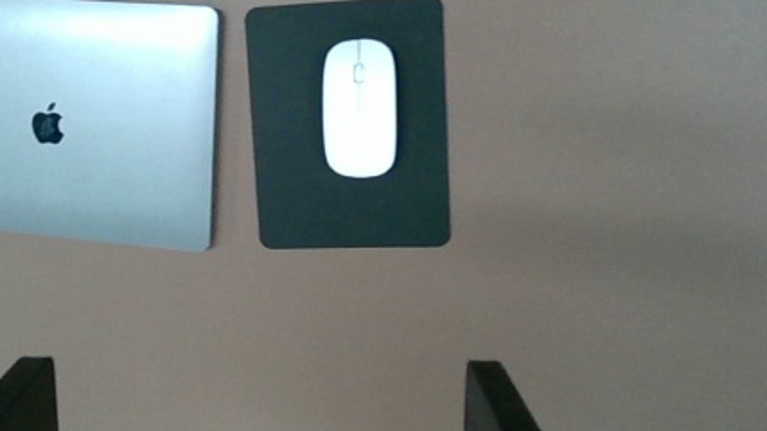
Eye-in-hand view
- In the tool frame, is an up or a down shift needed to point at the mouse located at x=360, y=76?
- In the tool frame, the vertical direction toward the mouse located at x=360, y=76 is up.
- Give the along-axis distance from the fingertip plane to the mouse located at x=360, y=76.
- The remaining forward travel before the fingers are even with the mouse located at x=360, y=76 is 409 millimeters.
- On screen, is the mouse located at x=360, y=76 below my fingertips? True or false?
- False.
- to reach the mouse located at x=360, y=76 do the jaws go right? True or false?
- true
